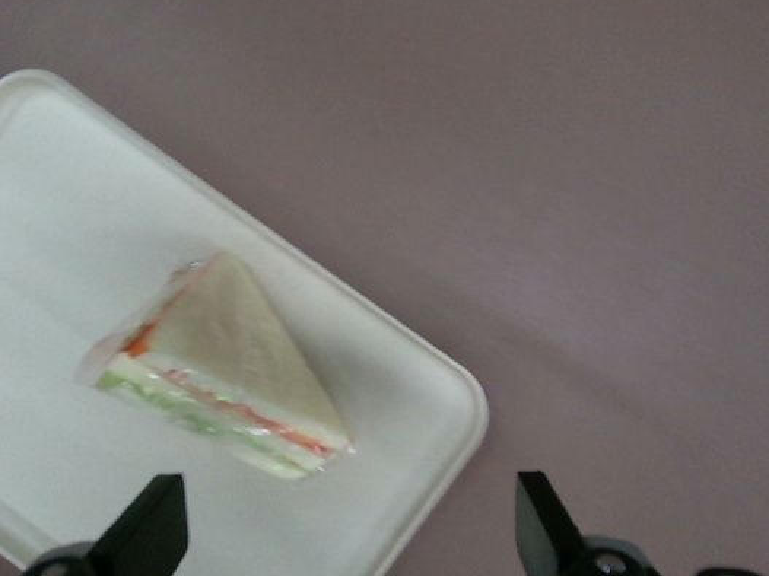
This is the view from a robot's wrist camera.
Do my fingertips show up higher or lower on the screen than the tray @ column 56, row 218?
lower
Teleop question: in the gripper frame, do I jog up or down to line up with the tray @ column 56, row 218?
up
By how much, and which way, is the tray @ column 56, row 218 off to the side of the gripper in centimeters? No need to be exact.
left 21 cm
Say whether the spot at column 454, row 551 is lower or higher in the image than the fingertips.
lower
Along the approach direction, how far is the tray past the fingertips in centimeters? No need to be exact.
approximately 22 cm
